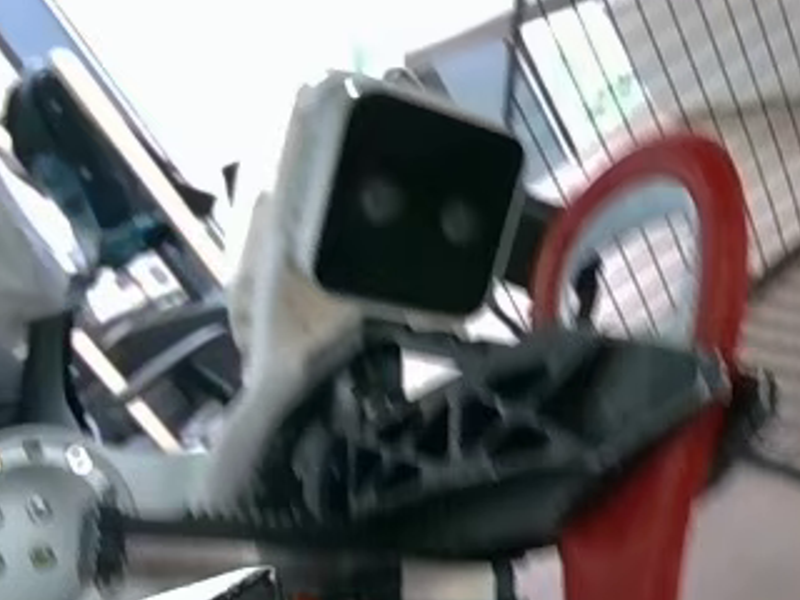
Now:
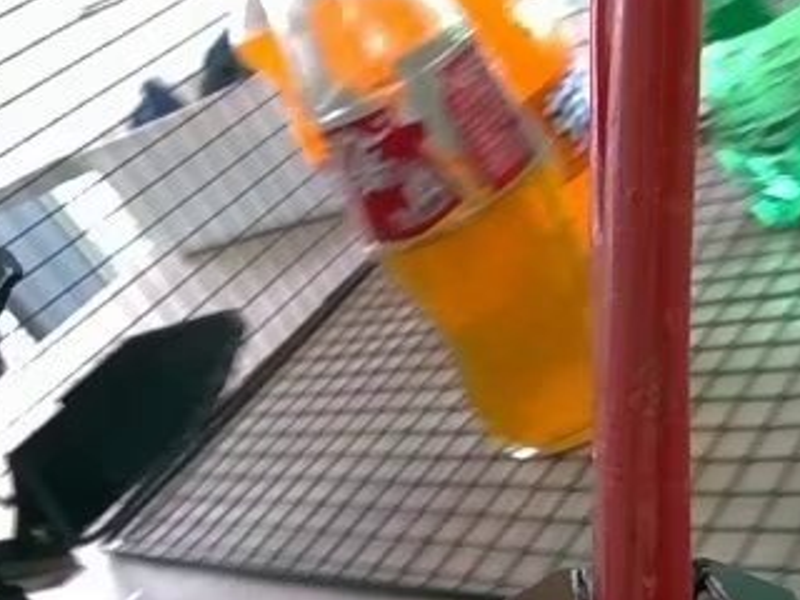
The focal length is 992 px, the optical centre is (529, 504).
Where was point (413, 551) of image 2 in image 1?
out of view
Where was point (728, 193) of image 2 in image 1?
out of view
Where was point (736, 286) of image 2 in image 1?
out of view
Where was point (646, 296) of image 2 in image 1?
moved
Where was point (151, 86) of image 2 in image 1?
out of view
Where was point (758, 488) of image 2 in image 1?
out of view
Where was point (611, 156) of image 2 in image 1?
moved
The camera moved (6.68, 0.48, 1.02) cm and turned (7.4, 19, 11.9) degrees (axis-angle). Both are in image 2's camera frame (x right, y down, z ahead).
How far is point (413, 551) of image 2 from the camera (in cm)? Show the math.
Same point in image 1: out of view, so can't triangulate
Depth by eye ≈ 29.0 cm
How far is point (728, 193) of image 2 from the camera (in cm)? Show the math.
Same point in image 1: out of view, so can't triangulate
Depth by eye ≈ 36.3 cm
